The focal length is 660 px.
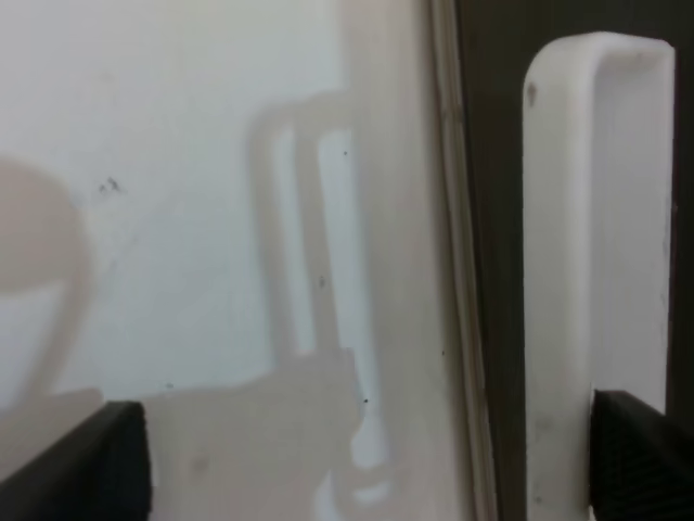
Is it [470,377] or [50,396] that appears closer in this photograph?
[50,396]

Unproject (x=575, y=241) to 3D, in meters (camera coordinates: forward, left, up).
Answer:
(0.117, -0.040, 0.004)

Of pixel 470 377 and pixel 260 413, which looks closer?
pixel 260 413

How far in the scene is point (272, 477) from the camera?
160 millimetres

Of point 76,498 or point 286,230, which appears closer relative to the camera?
point 76,498

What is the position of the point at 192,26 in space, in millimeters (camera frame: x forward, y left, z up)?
(138, 33, 49)

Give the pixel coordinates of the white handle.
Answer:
(596, 217)

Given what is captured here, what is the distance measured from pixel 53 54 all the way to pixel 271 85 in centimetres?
4.7

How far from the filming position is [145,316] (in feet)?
0.450

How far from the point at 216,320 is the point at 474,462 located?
0.341ft

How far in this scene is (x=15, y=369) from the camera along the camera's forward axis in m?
0.123

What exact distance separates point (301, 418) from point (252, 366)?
0.068 ft

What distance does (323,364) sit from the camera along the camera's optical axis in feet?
0.552

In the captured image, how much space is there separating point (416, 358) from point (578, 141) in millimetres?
91

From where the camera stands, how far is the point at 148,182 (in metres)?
0.135

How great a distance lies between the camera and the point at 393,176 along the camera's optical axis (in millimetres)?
179

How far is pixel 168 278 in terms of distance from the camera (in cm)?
14.0

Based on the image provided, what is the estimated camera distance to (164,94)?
0.136 meters
